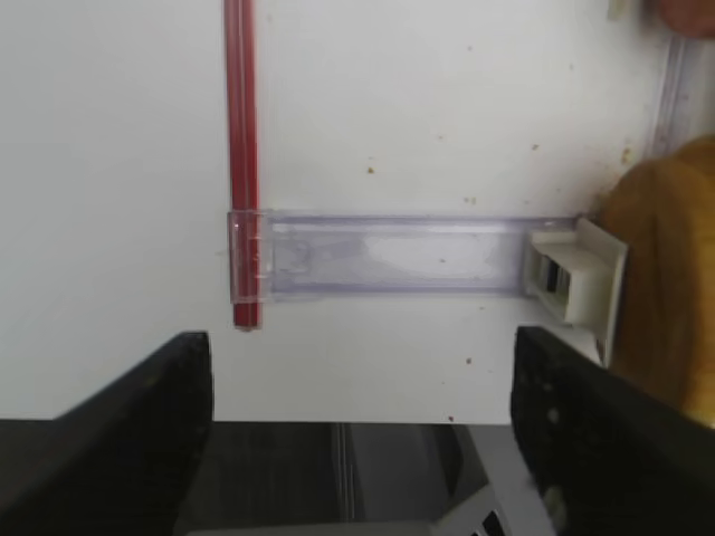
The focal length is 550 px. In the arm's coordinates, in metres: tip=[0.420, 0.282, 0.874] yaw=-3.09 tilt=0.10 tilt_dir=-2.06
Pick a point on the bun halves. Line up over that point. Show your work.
Bun halves: pixel (670, 303)
Spot straight below the gripper: (345, 233)
Error right in the picture ~ 0.090 m
Error up in the picture ~ 0.000 m
Picture right, in the arm's axes = (cos(yaw), sin(yaw)) = (cos(-3.09), sin(-3.09)) = (-0.999, -0.052)
Picture up, in the arm's axes = (-sin(yaw), cos(yaw)) = (0.052, -0.999)
Move = error right * picture right + error up * picture up = 0.090 * (-0.999, -0.052) + 0.000 * (0.052, -0.999) = (-0.090, -0.005) m
Goal = tip + move = (0.420, 0.282) + (-0.090, -0.005) = (0.330, 0.277) m
Distance to move = sqrt((-0.090)**2 + (-0.005)**2) = 0.090 m
Already lined up (within 0.02 m)? 0.090 >= 0.02, so no
